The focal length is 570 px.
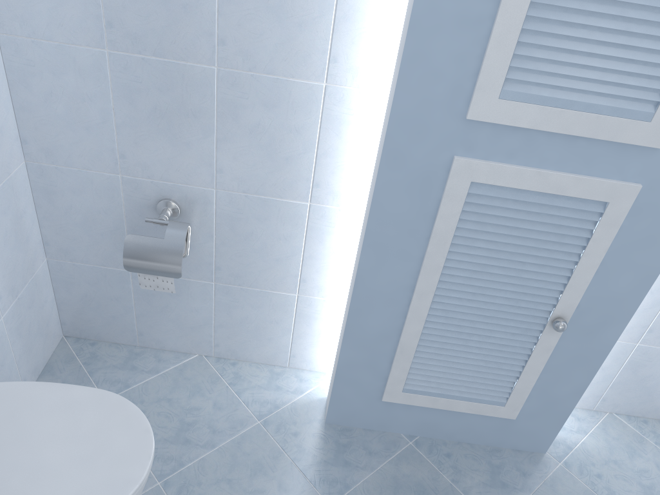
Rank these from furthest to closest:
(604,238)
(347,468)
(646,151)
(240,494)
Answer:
(347,468) > (240,494) > (604,238) > (646,151)

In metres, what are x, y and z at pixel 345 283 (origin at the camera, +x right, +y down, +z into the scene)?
(0.05, 0.11, 1.69)

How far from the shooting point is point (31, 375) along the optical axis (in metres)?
1.72

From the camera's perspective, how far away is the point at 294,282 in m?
1.70

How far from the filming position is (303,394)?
185 centimetres

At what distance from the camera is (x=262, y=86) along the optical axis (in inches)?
52.6

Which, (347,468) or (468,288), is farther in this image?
(347,468)

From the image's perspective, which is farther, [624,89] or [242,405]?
[242,405]

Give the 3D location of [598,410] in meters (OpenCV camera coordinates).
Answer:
(0.92, 0.56, 1.95)

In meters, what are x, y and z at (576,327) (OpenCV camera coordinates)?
(0.63, 0.20, 1.46)

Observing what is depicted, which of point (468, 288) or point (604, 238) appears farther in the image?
point (468, 288)

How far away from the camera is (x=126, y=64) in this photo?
1.33 metres

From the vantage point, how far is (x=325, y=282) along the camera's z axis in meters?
1.69

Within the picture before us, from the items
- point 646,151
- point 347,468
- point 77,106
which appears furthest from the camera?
point 347,468

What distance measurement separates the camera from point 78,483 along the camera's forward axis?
1138 millimetres

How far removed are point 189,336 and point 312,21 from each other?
1089 millimetres

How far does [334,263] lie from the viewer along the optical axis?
1.64 meters

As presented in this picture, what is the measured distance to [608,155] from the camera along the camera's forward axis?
3.83 ft

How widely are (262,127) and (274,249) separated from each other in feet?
1.24

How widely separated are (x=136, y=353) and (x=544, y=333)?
4.18 feet

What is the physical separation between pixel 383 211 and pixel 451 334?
0.42 metres

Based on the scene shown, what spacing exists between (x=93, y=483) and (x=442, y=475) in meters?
0.99

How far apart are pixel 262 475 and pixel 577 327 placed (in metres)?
0.95
